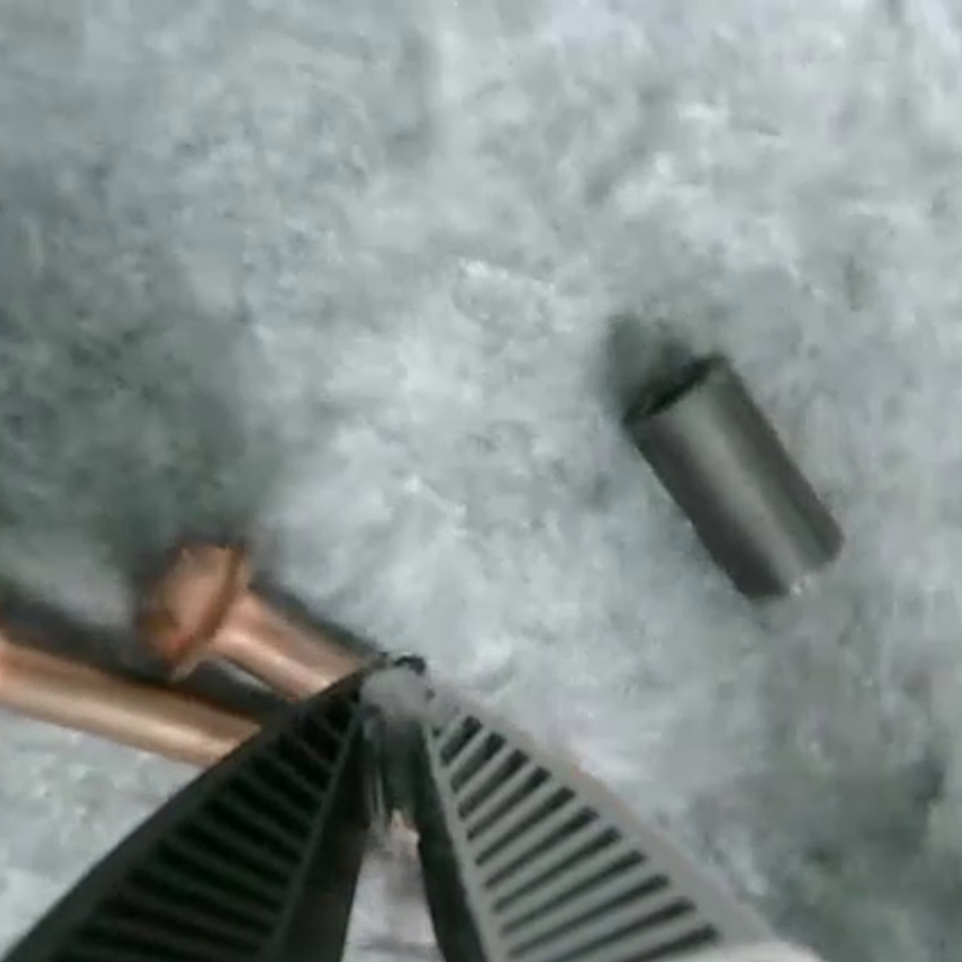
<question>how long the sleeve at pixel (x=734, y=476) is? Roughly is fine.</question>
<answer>4cm</answer>
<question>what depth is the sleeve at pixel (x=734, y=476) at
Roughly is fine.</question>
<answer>14cm</answer>
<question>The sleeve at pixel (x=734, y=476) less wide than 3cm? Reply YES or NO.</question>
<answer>YES</answer>
